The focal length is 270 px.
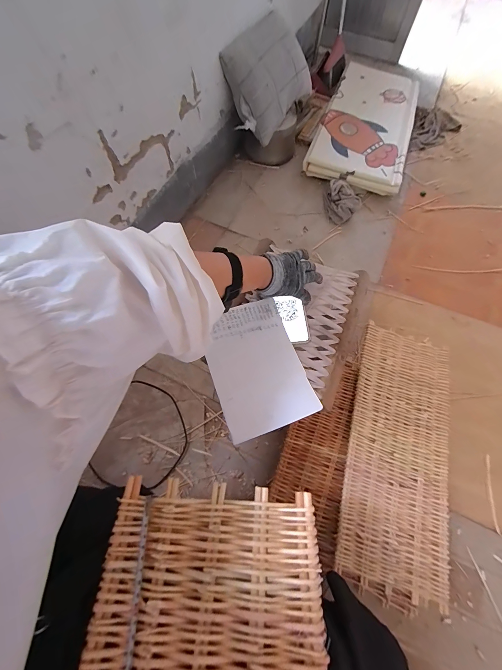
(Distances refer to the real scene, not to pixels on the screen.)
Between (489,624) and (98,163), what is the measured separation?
1293 millimetres

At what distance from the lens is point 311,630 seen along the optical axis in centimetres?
26.3

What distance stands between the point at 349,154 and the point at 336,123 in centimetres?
20.5

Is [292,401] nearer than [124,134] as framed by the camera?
Yes

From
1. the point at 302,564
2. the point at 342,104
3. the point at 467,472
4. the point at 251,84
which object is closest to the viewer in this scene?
the point at 302,564

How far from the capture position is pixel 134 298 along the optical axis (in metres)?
0.246

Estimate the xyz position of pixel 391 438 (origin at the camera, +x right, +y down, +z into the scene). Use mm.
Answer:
(331, 244, 639)

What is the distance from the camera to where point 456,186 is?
1080 mm

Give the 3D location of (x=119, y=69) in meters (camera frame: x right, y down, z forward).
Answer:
(-0.278, -0.563, 0.575)

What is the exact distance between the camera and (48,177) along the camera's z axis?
54.5cm

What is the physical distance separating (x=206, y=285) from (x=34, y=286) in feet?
0.490

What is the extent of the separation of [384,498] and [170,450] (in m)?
0.520

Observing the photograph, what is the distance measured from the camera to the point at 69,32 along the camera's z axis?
18.45 inches

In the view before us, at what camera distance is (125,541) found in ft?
1.017

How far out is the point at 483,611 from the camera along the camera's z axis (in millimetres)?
566

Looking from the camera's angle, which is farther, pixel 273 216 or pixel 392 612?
pixel 273 216

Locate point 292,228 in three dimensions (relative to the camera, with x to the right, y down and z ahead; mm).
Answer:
(159, -404, 1028)

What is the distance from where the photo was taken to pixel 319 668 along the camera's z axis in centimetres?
25.1

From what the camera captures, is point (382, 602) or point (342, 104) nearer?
point (382, 602)

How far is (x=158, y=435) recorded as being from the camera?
72.7 cm

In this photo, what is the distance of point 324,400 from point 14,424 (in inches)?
16.39

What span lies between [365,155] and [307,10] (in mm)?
791

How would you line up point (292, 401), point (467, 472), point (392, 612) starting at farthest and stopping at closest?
point (467, 472), point (392, 612), point (292, 401)
